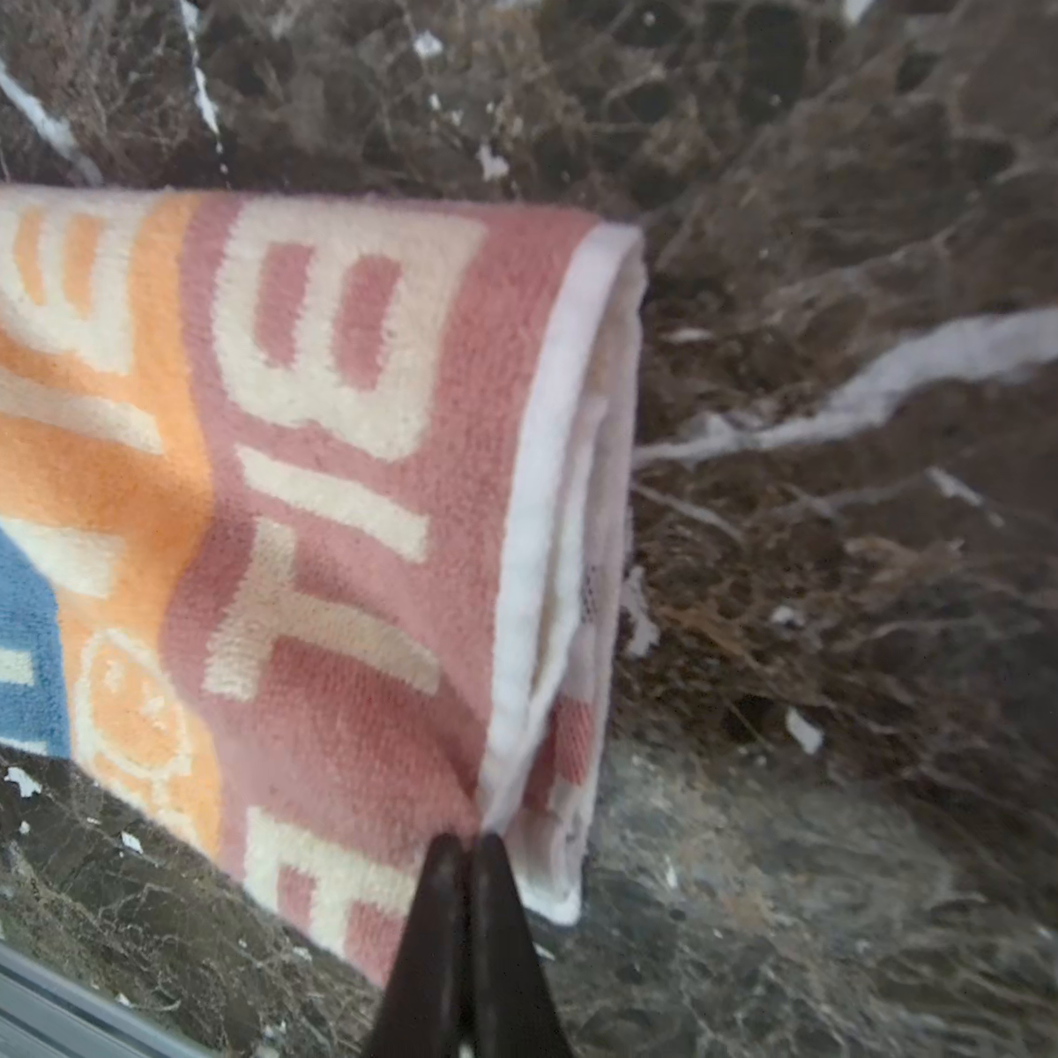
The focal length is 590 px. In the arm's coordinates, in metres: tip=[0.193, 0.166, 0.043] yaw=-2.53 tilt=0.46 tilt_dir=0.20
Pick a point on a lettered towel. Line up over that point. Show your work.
Lettered towel: pixel (152, 487)
Where the gripper would land: (499, 787)
Error right in the picture ~ -0.069 m
Error up in the picture ~ 0.050 m
Picture right, in the arm's axes = (cos(yaw), sin(yaw)) = (cos(-2.53), sin(-2.53)) = (-0.819, -0.574)
Picture up, in the arm's axes = (-sin(yaw), cos(yaw)) = (0.574, -0.819)
Move = error right * picture right + error up * picture up = -0.069 * (-0.819, -0.574) + 0.050 * (0.574, -0.819) = (0.085, -0.001) m
Goal = tip + move = (0.193, 0.166) + (0.085, -0.001) = (0.278, 0.165) m
Length of the move = sqrt(0.085**2 + (-0.001)**2) = 0.085 m
Lined up before moving (within 0.02 m)? 0.085 >= 0.02, so no
